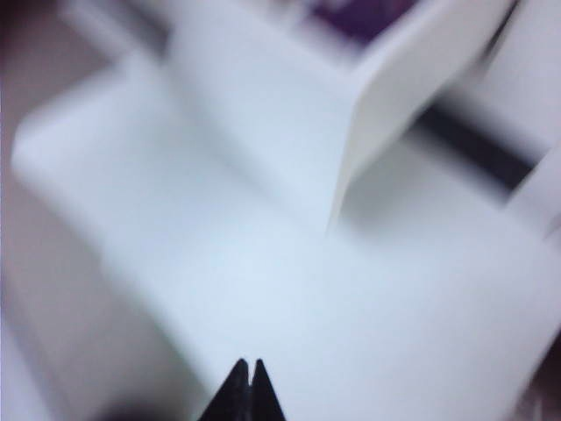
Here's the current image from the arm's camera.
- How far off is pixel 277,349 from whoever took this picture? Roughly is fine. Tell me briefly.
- Pixel 277,349 sits 0.47 m from the camera.
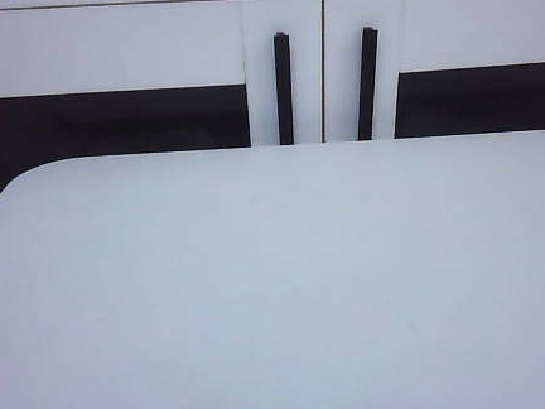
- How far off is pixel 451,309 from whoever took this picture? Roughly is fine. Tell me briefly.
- Pixel 451,309 sits 0.30 m from the camera.
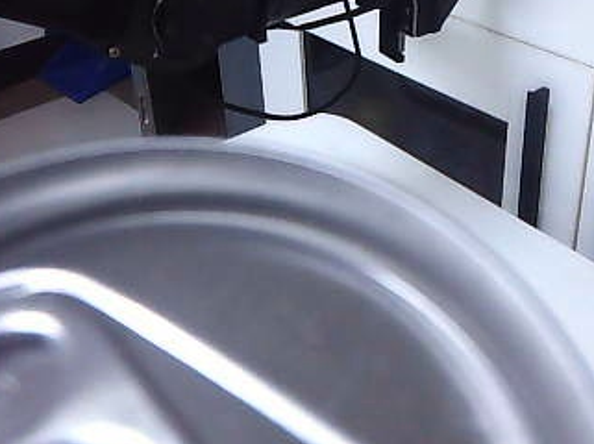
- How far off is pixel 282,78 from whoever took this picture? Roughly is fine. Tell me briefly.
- Pixel 282,78 sits 0.87 m from the camera.
